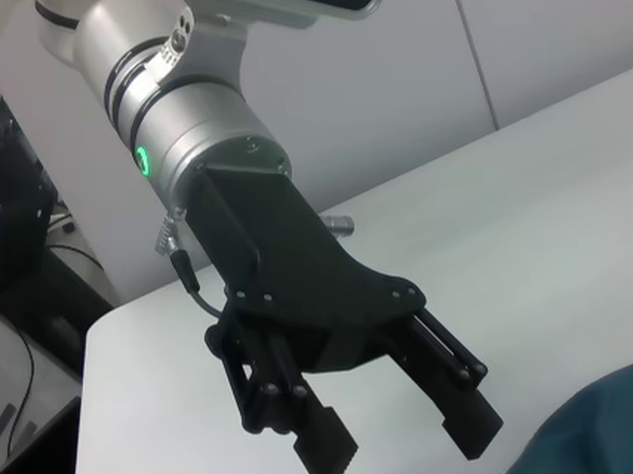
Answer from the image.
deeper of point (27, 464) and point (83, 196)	point (83, 196)
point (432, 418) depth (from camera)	0.479 m
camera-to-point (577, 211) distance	0.622 m
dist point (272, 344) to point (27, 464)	0.380 m
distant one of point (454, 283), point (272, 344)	point (454, 283)
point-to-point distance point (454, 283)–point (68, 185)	0.361 m
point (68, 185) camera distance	0.781 m
